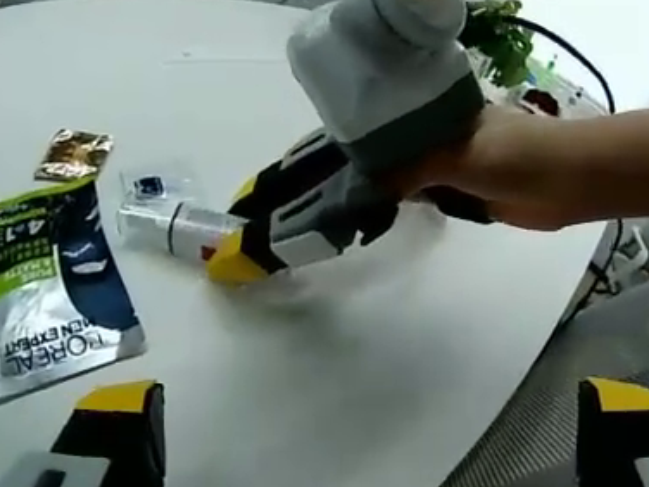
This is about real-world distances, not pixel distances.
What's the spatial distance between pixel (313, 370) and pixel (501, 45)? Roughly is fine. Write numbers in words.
One hundred two centimetres

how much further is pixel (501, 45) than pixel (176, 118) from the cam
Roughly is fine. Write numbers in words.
Forty-seven centimetres

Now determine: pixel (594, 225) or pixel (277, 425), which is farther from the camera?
Pixel (594, 225)

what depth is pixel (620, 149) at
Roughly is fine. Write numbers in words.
Twelve centimetres

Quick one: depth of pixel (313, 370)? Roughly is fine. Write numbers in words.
Twenty-one centimetres

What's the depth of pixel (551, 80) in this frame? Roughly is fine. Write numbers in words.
One hundred forty-three centimetres

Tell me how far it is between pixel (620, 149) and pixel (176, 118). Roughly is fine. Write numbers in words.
Thirty-nine centimetres

